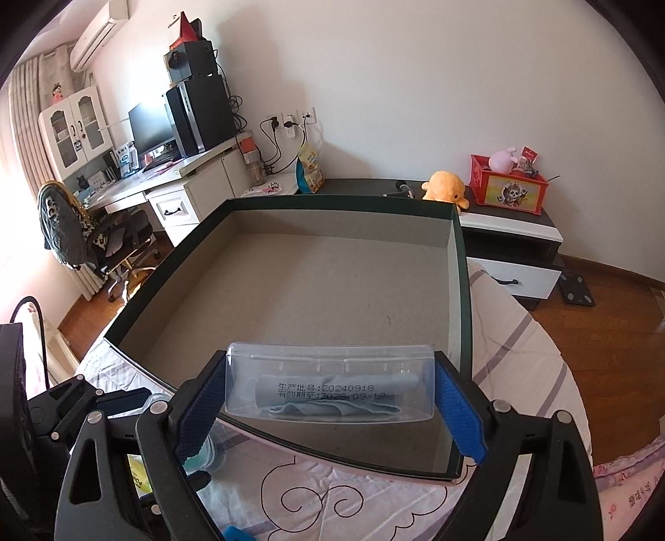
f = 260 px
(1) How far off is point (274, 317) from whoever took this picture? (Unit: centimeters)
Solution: 22.7 centimeters
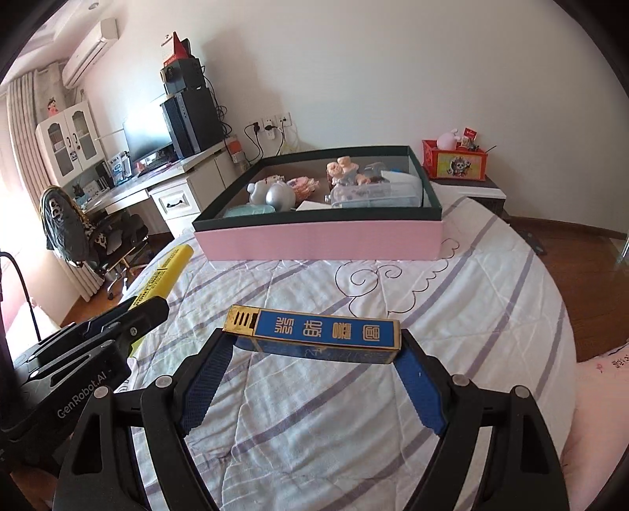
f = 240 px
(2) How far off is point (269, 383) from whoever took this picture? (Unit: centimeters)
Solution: 16.5 centimeters
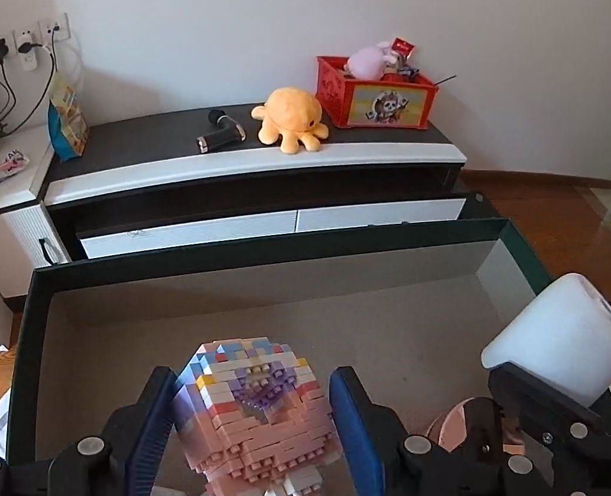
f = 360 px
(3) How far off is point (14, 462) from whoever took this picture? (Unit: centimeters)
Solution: 8.5 centimeters
